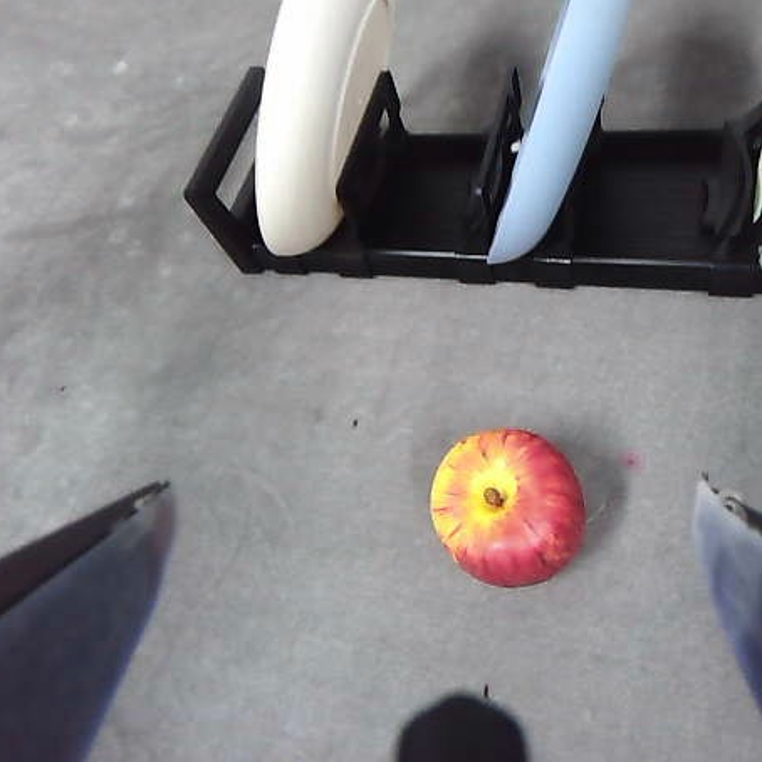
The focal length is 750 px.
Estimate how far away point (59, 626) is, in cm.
9.5
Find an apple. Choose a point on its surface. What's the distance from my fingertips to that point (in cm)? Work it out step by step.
Where the fingertips would meet: pixel (452, 502), depth: about 13.4 cm
Apple: pixel (507, 506), depth: about 33.7 cm
Forward = object depth - fingertip depth = 33.7 - 13.4 = 20.3 cm
Right of the fingertips: about 2.4 cm
Down from the fingertips: about 4.1 cm
Straight-line distance = sqrt(forward^2 + right^2 + down^2) = sqrt(20.3^2 + 2.4^2 + 4.1^2) = 20.8 cm
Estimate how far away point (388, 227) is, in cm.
51.4
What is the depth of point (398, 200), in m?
0.525
